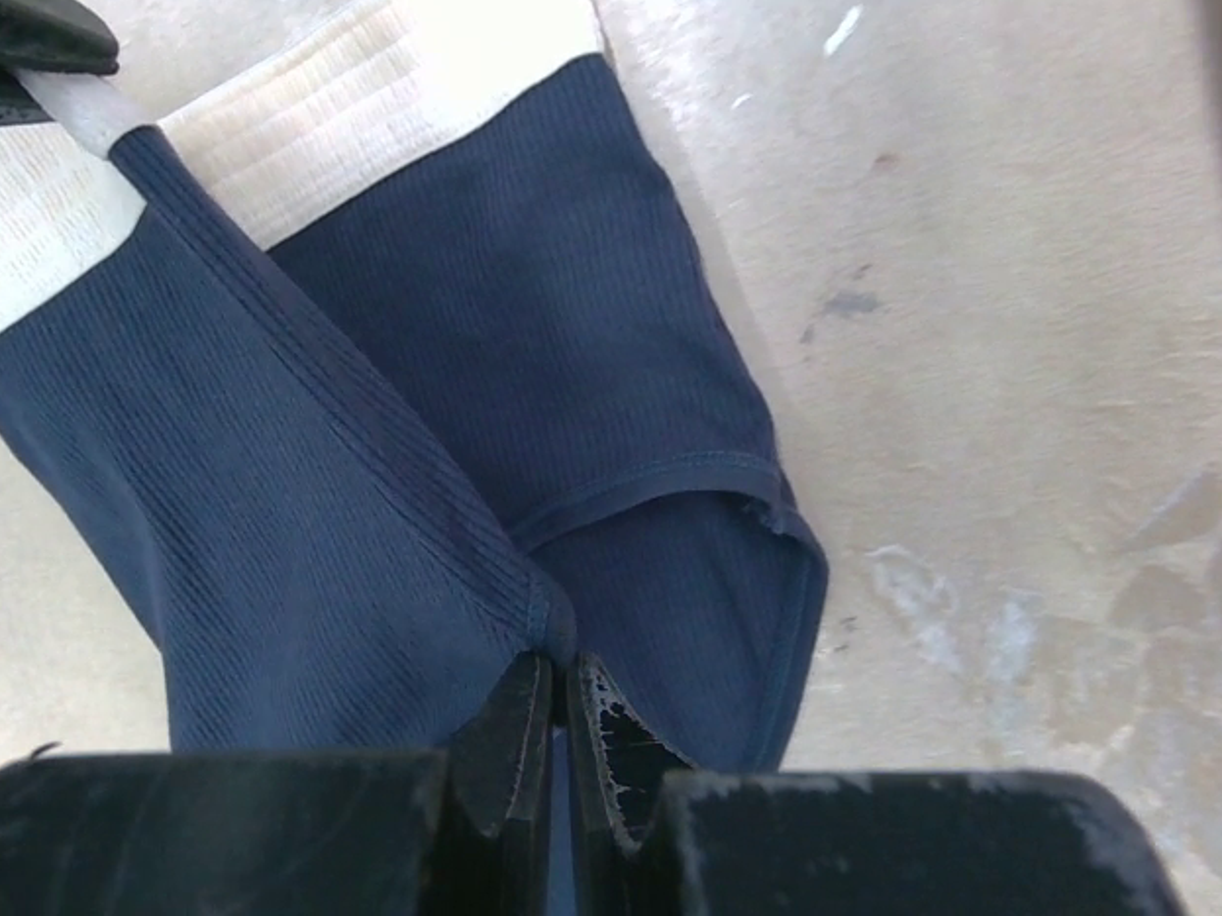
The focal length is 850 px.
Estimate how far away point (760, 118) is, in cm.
17.2
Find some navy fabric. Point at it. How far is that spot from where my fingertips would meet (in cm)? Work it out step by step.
Where the fingertips would meet: at (560, 666), depth: about 14.6 cm
Navy fabric: at (505, 273), depth: about 18.0 cm
Forward = object depth - fingertip depth = 18.0 - 14.6 = 3.4 cm
Right of the fingertips: about -1.2 cm
Down from the fingertips: about -7.4 cm
Straight-line distance = sqrt(forward^2 + right^2 + down^2) = sqrt(3.4^2 + (-1.2)^2 + (-7.4)^2) = 8.2 cm
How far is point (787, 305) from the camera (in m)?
0.177
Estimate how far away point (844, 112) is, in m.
0.168
